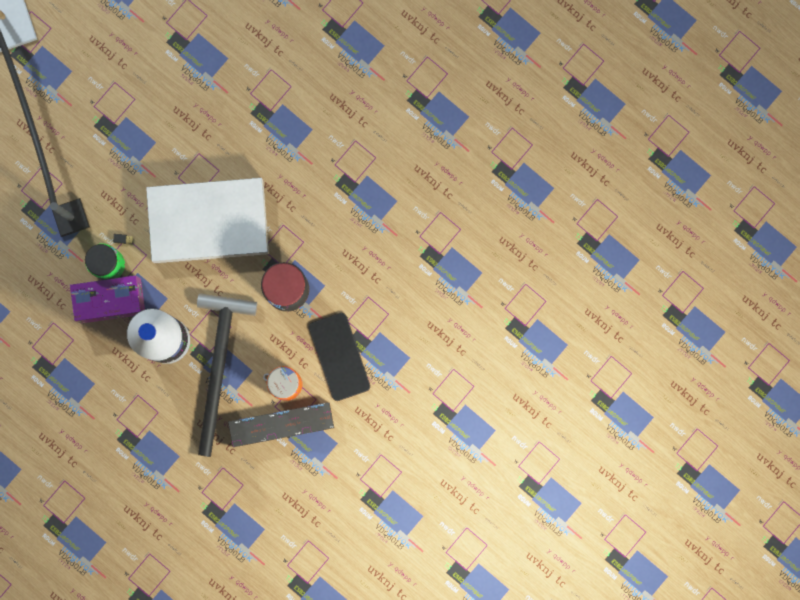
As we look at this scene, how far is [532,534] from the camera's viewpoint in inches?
157.79

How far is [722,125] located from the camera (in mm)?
4058

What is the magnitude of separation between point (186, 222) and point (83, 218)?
199mm

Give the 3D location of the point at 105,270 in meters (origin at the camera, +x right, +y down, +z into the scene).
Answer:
(-0.538, -0.054, 3.934)

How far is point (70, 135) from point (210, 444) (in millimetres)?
641

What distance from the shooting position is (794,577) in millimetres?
4001

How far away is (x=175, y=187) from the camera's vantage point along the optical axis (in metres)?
4.008

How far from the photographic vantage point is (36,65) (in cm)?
406.9

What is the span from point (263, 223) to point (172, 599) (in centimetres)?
71.9

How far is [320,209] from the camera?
4.049 meters

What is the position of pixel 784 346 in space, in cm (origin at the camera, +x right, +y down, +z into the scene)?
(72.0, 8.7, 403.0)

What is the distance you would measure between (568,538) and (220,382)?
2.330 feet

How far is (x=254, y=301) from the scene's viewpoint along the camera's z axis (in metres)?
4.023

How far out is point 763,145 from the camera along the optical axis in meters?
4.055
